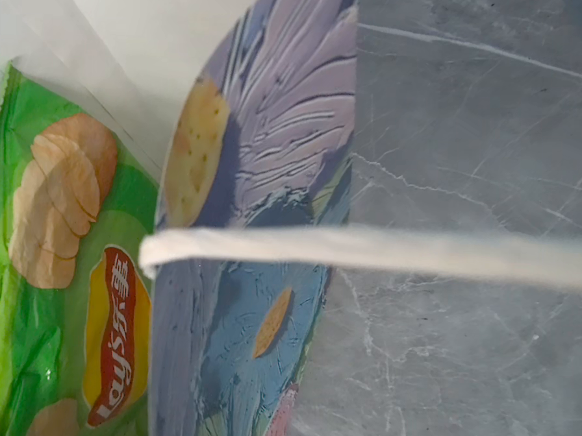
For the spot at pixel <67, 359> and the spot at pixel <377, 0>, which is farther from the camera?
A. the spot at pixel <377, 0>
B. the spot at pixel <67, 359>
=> A.
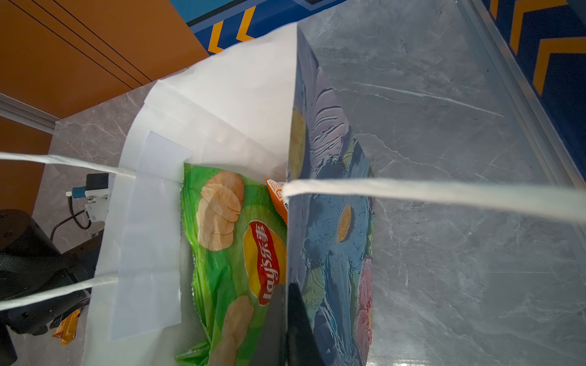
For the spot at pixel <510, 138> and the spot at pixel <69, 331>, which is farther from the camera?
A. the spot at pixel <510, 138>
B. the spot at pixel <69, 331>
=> B.
